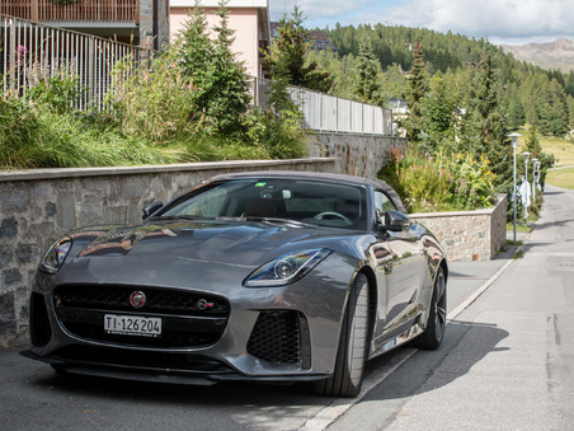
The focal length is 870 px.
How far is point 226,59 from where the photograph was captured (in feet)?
47.9

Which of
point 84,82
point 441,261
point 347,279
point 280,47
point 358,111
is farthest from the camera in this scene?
point 280,47

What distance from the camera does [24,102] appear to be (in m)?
9.20

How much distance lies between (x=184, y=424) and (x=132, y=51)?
8550 millimetres

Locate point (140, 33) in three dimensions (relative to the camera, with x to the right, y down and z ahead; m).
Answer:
(-4.21, -5.22, 25.05)

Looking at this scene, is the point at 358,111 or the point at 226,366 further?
the point at 358,111

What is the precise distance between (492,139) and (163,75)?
5884 centimetres

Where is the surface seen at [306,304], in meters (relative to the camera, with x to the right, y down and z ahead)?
(0.11, 0.50, 4.85)

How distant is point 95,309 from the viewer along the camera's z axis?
16.0 ft

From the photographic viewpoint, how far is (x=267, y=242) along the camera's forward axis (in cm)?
522

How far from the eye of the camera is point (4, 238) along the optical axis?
681 cm

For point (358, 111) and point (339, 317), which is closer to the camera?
point (339, 317)

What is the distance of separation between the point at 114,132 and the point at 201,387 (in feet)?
18.6

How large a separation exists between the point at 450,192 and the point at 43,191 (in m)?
22.7

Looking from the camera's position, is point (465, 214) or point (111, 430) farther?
point (465, 214)

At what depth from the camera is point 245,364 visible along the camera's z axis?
472 centimetres

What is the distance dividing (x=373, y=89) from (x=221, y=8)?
169 ft

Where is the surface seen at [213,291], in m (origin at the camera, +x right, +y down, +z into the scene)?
(-0.39, 0.41, 4.70)

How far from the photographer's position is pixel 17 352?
6.55m

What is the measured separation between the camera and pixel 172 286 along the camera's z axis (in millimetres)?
4713

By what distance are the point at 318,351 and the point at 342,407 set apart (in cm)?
50

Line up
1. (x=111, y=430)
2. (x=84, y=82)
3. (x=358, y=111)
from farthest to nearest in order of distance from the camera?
(x=358, y=111), (x=84, y=82), (x=111, y=430)

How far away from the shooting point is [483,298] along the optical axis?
14299mm
